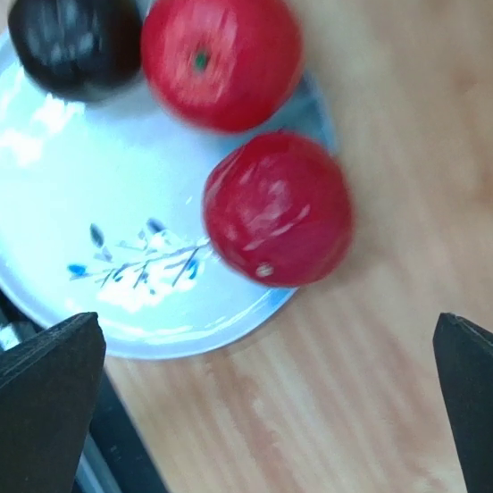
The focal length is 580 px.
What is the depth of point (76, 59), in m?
0.26
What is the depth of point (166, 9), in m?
0.25
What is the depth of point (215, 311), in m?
0.33
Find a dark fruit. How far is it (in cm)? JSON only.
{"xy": [76, 31], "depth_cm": 25.7}
